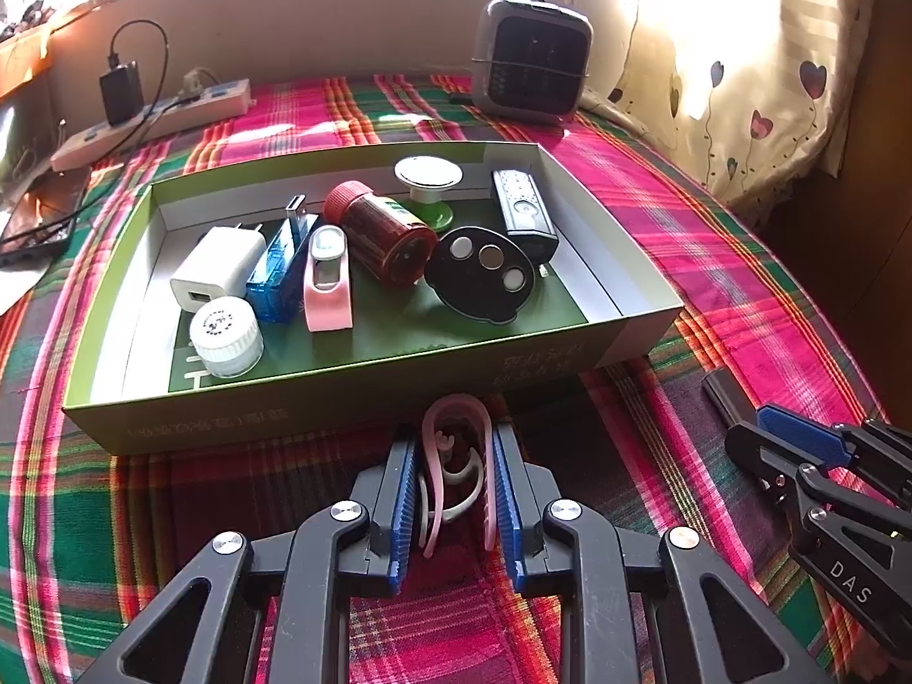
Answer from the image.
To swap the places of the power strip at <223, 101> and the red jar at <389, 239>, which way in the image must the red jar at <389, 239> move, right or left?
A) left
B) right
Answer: A
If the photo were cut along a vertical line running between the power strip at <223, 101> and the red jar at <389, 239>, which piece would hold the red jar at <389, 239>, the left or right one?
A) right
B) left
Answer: A
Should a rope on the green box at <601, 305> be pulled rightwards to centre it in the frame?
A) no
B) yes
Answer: A
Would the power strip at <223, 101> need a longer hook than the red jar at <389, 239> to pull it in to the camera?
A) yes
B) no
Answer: A
